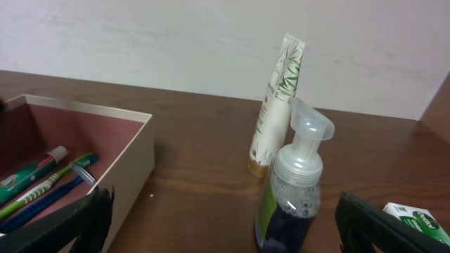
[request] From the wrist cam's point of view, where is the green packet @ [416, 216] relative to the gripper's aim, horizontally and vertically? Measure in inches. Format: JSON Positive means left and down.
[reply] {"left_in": -9.5, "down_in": 5.9}
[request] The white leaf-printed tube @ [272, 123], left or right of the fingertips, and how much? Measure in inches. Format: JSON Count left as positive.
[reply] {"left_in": -2.6}
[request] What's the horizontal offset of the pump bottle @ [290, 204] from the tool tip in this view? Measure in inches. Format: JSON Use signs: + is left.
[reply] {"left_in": -2.2}
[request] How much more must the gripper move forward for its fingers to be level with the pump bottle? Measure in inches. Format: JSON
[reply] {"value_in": 3.0}
